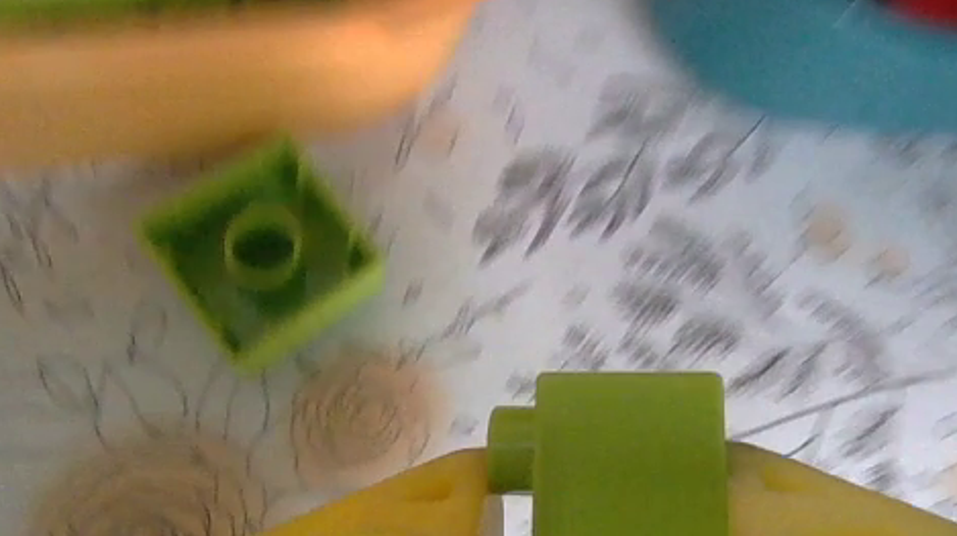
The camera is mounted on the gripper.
Prompt: From the camera's view, which side of the lime green brick at (625, 494) faces away from the loose lime square brick at (260, 255), right or left, so a sideways reach there won't hit the loose lime square brick at (260, 255)?
Response: right

Prompt: Lowering the maximum range of a depth filter until one of the loose lime square brick at (260, 255) or the lime green brick at (625, 494) is dropped, which goes first?
Response: the loose lime square brick

Prompt: If the camera photo were rotated 360 degrees, which side of the loose lime square brick at (260, 255) would the lime green brick at (625, 494) appear on: left or right?
Response: right

Prompt: If the two objects were slid sideways until they lined up along the camera's line of sight, which would be blocked from view, the lime green brick at (625, 494) or the loose lime square brick at (260, 255)?
Response: the loose lime square brick

